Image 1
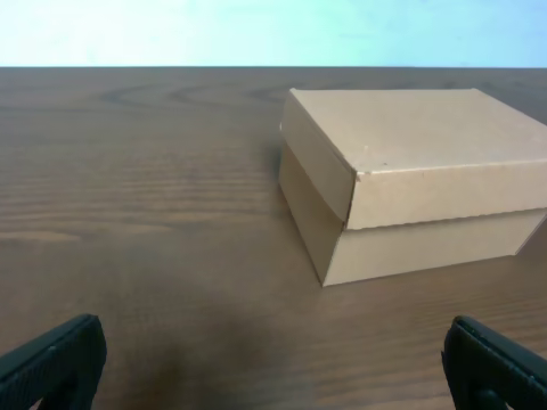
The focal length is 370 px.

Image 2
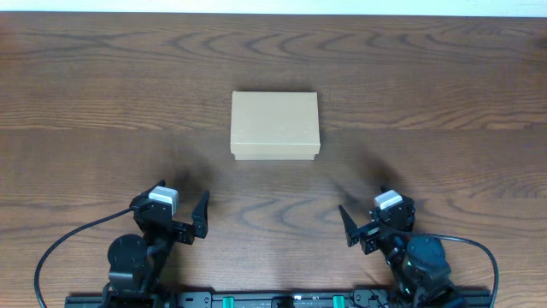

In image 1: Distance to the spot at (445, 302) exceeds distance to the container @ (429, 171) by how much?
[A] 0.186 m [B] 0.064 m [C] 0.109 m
[B] 0.064 m
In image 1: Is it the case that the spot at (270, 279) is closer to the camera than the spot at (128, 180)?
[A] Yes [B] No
[A] Yes
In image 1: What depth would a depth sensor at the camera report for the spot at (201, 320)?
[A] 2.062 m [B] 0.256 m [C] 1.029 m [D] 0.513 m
[B] 0.256 m
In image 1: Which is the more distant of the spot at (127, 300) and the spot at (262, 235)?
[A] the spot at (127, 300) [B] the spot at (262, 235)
[B] the spot at (262, 235)
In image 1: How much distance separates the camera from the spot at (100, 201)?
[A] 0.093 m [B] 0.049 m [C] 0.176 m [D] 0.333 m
[D] 0.333 m
